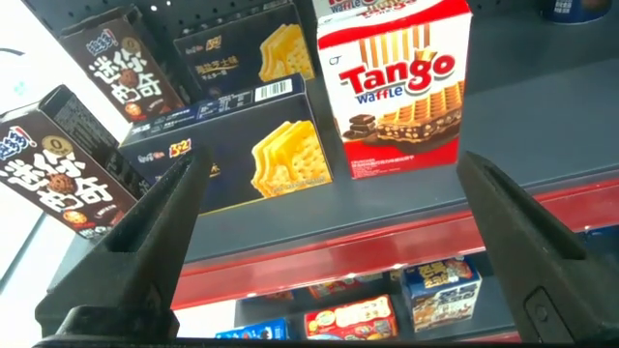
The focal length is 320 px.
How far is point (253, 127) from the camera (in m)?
0.26
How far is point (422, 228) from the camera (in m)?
0.27
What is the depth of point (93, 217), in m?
0.32
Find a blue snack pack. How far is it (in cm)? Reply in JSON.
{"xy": [269, 330], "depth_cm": 55.6}
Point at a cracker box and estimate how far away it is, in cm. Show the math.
Pixel: (394, 43)
Endpoints: (328, 96), (464, 75)
Size in the image = sqrt((464 - 328)^2 + (96 - 75)^2) = 138 px
Physical size: about 9.8 cm
Depth = focal length * physical size / size in the image = 320 * 9.8 / 138 = 22.7 cm
